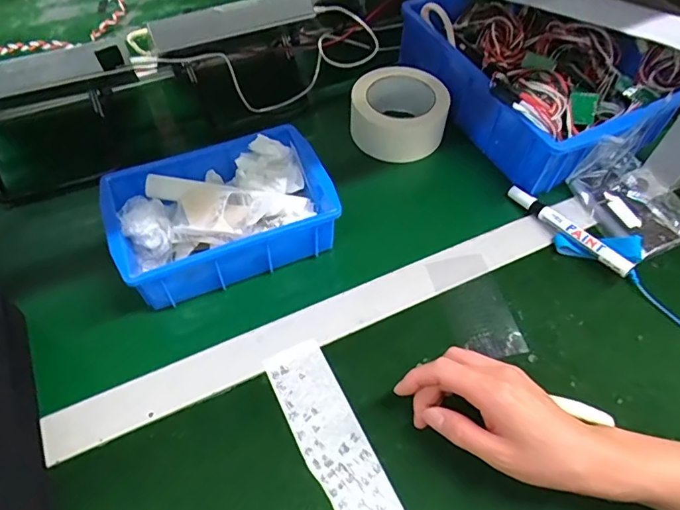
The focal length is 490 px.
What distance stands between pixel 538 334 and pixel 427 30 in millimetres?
369

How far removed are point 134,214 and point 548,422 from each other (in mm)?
365

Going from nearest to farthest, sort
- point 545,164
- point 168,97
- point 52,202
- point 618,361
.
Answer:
1. point 618,361
2. point 545,164
3. point 52,202
4. point 168,97

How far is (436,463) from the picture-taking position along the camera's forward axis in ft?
1.242

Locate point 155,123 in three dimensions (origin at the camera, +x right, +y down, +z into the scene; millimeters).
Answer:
(-236, -168, 627)

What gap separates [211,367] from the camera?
0.426 m

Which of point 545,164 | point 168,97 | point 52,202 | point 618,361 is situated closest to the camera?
point 618,361

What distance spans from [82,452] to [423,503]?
263mm

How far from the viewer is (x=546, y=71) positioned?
1.688ft

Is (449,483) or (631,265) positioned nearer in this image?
(449,483)

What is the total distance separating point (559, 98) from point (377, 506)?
424mm

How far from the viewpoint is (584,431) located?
0.339 meters

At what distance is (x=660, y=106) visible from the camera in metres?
0.493

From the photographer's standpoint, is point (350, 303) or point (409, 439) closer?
point (409, 439)

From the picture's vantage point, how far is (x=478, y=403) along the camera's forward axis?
34.1 centimetres

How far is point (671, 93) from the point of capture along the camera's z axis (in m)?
0.493

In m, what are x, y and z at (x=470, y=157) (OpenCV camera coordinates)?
(0.150, -0.111, 0.559)

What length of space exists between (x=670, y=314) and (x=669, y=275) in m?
0.048

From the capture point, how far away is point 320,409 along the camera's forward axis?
0.403 metres

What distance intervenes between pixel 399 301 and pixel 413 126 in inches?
7.97

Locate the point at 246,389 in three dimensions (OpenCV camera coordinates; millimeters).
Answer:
(-79, 113, 412)

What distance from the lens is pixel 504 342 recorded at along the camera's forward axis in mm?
437

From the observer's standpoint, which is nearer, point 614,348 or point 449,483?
point 449,483
